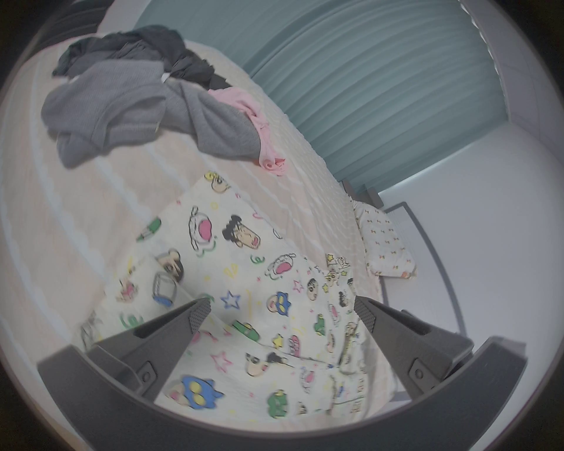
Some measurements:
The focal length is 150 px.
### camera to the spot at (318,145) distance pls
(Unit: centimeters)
~127.4 cm

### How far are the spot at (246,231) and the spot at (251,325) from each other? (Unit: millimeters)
~138 mm

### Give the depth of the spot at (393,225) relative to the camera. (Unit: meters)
~1.165 m

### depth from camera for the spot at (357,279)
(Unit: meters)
~0.560 m

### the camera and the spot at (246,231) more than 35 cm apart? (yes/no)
No

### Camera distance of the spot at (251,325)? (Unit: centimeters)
~18.1 cm

